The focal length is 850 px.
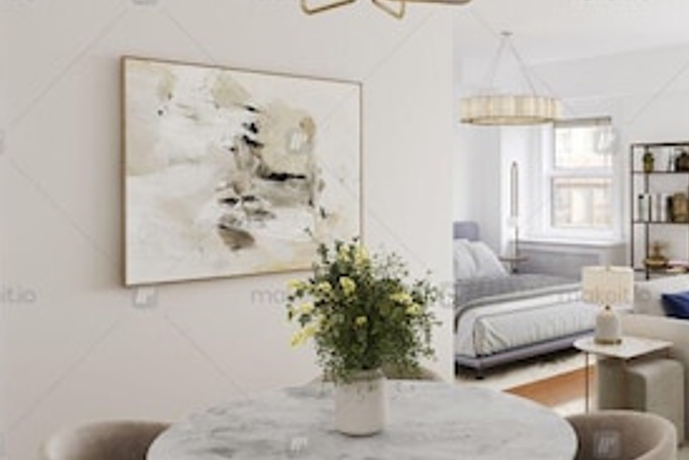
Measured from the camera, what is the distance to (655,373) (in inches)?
166

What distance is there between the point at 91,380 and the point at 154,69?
4.35 ft

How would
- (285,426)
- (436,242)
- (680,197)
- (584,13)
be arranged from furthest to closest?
(680,197) > (584,13) > (436,242) > (285,426)

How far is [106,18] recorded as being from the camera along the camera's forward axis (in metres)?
3.67

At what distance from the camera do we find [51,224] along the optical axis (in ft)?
11.6

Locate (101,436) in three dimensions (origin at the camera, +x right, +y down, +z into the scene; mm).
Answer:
(-686, 596, 2498)

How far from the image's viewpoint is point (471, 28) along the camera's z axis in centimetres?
678

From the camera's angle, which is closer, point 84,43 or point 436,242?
point 84,43

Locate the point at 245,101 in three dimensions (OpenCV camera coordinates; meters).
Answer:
(-0.44, -0.58, 4.01)

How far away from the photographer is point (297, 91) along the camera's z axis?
13.7 ft

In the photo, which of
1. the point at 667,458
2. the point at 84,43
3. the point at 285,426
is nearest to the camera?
the point at 667,458

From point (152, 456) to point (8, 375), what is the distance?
157 centimetres

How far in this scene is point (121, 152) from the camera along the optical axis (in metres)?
3.69

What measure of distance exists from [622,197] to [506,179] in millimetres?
1407

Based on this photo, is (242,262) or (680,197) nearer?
(242,262)

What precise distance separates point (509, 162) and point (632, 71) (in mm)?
1680

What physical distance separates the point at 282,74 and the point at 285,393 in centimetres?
191

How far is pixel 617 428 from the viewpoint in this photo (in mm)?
2359

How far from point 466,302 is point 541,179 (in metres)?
3.03

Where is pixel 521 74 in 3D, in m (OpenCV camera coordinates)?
(1.86, -1.61, 8.76)

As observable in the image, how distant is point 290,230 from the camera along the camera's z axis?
13.7 ft

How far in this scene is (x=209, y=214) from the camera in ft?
12.8

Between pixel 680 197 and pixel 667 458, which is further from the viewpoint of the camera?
pixel 680 197
